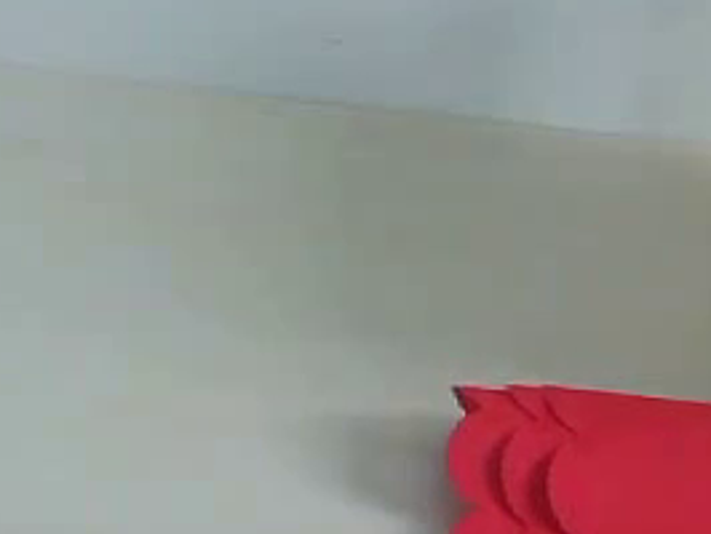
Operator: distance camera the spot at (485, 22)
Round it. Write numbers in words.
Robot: Twenty-six inches.
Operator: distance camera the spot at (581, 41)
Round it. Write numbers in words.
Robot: Twenty-six inches.
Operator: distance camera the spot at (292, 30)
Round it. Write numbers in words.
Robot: Twenty-six inches.
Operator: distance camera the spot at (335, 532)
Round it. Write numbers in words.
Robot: Fifteen inches.
